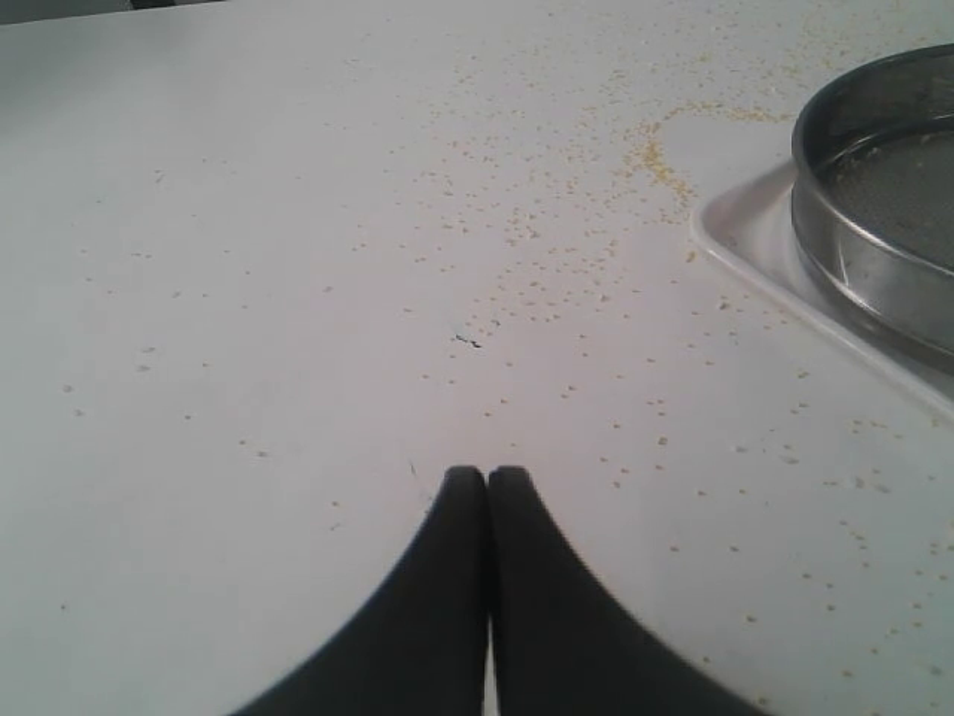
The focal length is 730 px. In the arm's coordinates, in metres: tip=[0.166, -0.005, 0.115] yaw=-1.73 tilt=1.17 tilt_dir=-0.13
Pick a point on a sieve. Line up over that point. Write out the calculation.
Sieve: pixel (880, 196)
Where the gripper would land: below the picture
Error right in the picture: about 0.183 m
Error up in the picture: about 0.230 m
Picture right, in the arm's axes = (cos(yaw), sin(yaw)) = (cos(-1.73), sin(-1.73)) = (-0.159, -0.987)
Picture up, in the arm's axes = (-sin(yaw), cos(yaw)) = (0.987, -0.159)
Move = error right * picture right + error up * picture up = 0.183 * (-0.159, -0.987) + 0.230 * (0.987, -0.159) = (0.198, -0.217) m
Goal = tip + move = (0.166, -0.005) + (0.198, -0.217) = (0.364, -0.222) m
Length of the move = sqrt(0.198^2 + (-0.217)^2) = 0.294 m
Lined up before the move (within 0.02 m)? 0.294 >= 0.02, so no
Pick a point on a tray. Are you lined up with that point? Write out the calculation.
Tray: pixel (760, 261)
Where the gripper would land: below the picture
Error right in the picture: about 0.123 m
Error up in the picture: about 0.201 m
Picture right, in the arm's axes = (cos(yaw), sin(yaw)) = (cos(-1.73), sin(-1.73)) = (-0.159, -0.987)
Picture up, in the arm's axes = (-sin(yaw), cos(yaw)) = (0.987, -0.159)
Move = error right * picture right + error up * picture up = 0.123 * (-0.159, -0.987) + 0.201 * (0.987, -0.159) = (0.179, -0.153) m
Goal = tip + move = (0.166, -0.005) + (0.179, -0.153) = (0.345, -0.158) m
Length of the move = sqrt(0.179^2 + (-0.153)^2) = 0.235 m
Lined up (within 0.02 m)? 0.235 >= 0.02, so no
